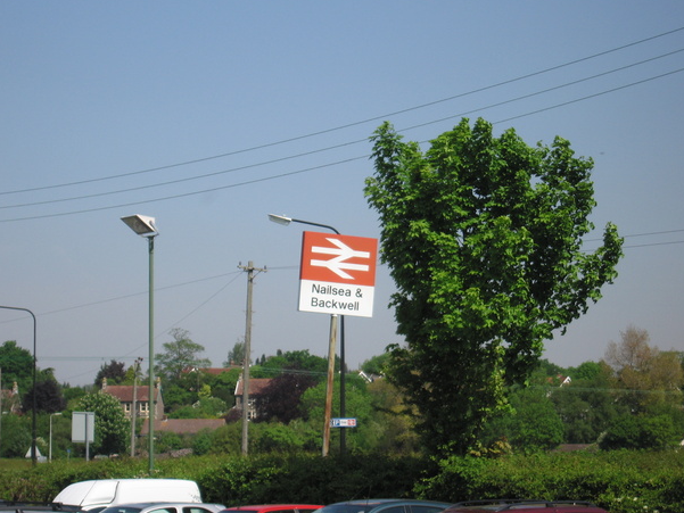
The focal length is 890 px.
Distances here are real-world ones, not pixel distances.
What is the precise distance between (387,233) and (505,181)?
2.86m

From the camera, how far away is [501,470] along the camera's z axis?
17512mm

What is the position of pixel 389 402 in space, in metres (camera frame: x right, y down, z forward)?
(4.17, 12.69, 77.81)

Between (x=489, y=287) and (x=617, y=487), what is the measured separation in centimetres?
490

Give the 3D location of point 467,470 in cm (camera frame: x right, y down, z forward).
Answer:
(254, 433, 1808)

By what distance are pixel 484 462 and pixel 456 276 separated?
383 cm

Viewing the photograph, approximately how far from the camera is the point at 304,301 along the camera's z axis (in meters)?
22.2

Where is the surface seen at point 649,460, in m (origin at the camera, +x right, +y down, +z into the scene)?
(5.66, 3.75, 16.42)

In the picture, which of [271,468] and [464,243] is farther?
[271,468]

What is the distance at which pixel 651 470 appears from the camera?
15.6 m

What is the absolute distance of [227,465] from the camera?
25.0m

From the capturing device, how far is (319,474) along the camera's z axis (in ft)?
72.9

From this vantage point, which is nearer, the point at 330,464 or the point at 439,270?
the point at 439,270

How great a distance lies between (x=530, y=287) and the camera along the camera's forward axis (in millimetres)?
19563

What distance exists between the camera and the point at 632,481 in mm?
15320

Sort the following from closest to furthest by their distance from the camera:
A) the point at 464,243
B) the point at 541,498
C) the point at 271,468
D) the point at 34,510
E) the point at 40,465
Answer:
the point at 34,510
the point at 541,498
the point at 464,243
the point at 271,468
the point at 40,465

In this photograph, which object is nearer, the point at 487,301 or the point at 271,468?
the point at 487,301

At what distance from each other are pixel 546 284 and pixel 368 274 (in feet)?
16.5

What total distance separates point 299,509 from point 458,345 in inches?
198

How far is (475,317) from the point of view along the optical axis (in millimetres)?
17978

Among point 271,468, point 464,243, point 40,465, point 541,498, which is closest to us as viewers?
point 541,498

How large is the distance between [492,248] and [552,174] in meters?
2.66

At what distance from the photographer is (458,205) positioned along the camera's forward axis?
1942 centimetres
